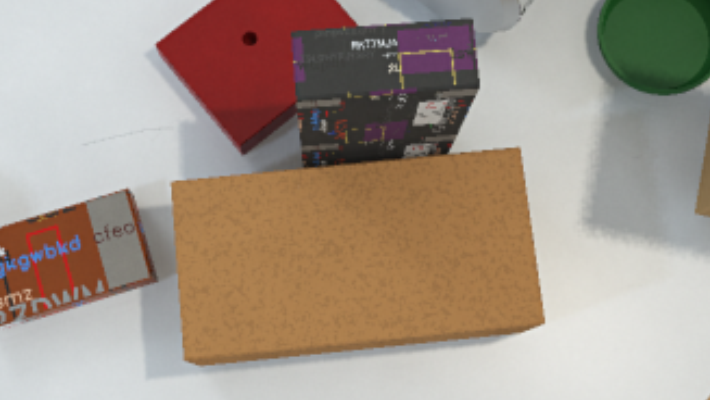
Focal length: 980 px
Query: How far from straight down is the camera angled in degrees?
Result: 12
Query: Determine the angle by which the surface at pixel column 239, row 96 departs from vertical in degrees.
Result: 90
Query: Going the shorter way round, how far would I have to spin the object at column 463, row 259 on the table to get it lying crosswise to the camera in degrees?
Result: 6
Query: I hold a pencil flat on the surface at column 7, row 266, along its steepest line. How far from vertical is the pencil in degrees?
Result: 90
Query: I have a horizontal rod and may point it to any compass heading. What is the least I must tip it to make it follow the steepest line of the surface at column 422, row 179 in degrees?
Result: 0
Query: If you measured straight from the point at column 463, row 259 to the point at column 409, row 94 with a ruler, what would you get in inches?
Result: 3.0
